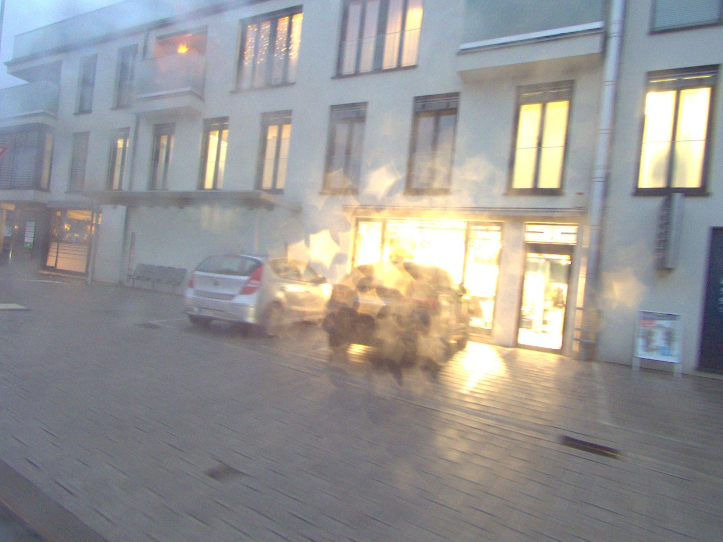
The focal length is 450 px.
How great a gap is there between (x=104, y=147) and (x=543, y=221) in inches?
639

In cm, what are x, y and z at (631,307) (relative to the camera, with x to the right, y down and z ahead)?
(544, 72, 931)

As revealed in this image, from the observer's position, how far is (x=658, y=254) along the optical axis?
917cm

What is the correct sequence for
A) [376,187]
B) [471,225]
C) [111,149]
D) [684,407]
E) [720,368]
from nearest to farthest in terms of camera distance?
[684,407] < [720,368] < [471,225] < [376,187] < [111,149]

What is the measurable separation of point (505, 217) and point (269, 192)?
7.08 meters

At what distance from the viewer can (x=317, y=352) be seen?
657 centimetres

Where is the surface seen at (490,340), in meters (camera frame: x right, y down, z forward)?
(2.96, 1.55, 10.41)

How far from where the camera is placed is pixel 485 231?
10694 millimetres

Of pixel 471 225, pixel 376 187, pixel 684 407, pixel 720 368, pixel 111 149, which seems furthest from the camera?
pixel 111 149

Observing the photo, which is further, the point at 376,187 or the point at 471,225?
the point at 376,187

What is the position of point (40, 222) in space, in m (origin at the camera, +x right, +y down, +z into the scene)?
(-14.03, -2.05, 18.83)

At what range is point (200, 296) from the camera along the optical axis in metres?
7.69

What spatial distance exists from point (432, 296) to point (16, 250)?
21.3 meters

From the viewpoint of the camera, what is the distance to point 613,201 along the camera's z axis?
9.58 m

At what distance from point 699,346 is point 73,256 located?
20563mm

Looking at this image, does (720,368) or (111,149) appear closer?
(720,368)

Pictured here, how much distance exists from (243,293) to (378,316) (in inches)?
102

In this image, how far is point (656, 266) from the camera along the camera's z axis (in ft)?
30.1

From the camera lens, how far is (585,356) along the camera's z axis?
918 cm

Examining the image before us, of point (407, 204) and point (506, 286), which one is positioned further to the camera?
point (407, 204)

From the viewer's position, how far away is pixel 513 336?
402 inches

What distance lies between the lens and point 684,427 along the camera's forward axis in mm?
5223

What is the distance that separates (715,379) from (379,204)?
7828 millimetres
